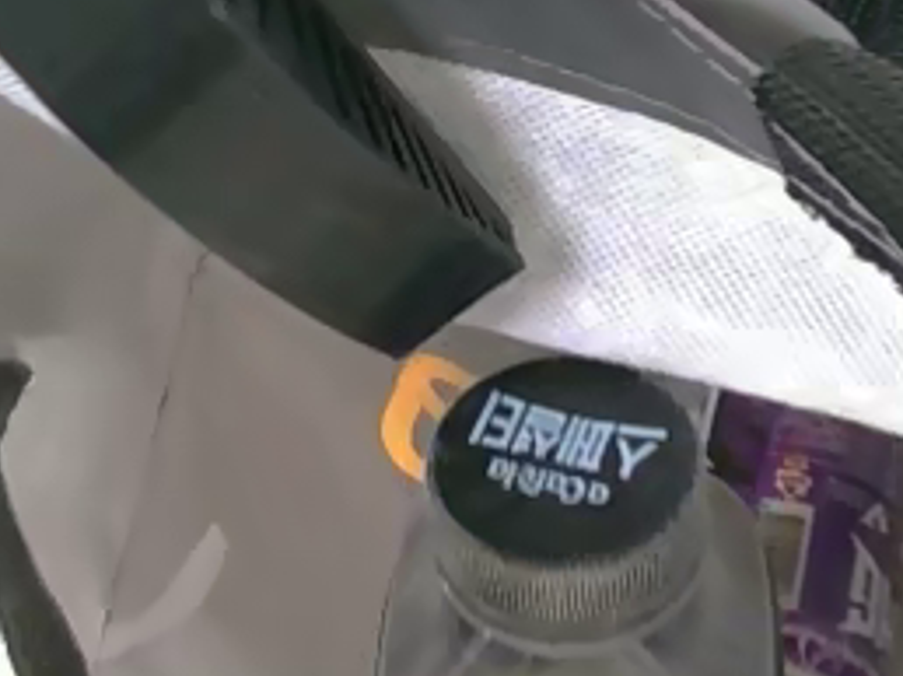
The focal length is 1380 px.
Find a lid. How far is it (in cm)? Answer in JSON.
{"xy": [565, 464], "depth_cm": 19.8}
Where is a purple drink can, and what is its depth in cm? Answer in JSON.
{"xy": [820, 481], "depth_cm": 30.9}
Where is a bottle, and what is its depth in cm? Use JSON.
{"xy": [579, 628], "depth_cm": 19.9}
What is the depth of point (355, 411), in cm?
34.2
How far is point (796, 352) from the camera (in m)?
0.187
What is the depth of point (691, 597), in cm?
20.7
